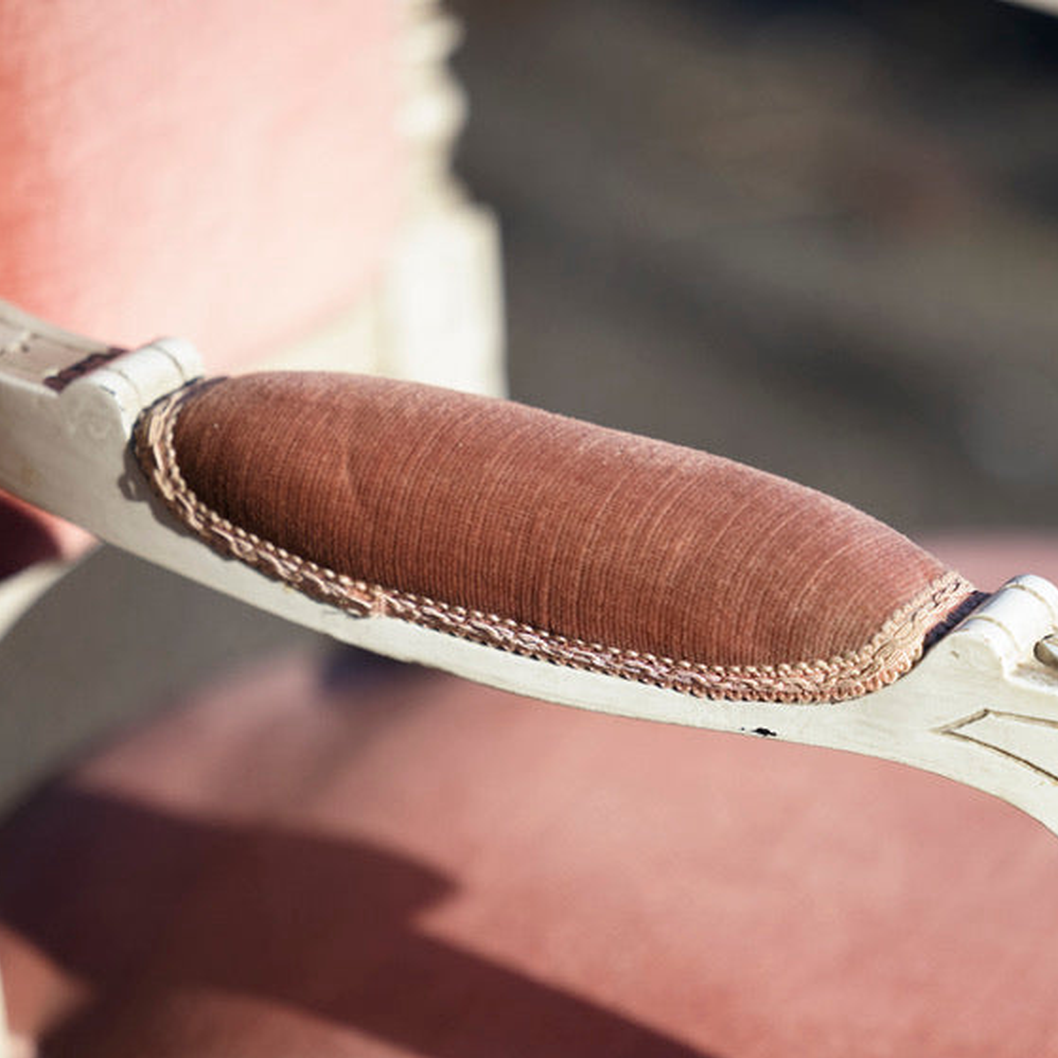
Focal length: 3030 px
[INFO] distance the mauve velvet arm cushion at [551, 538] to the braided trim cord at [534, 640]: 2.7 centimetres.
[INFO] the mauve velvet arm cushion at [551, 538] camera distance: 72.5 centimetres.
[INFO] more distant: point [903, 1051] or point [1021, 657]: Point [903, 1051].
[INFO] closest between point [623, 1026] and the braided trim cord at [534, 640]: The braided trim cord at [534, 640].
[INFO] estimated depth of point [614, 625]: 72.3 centimetres.
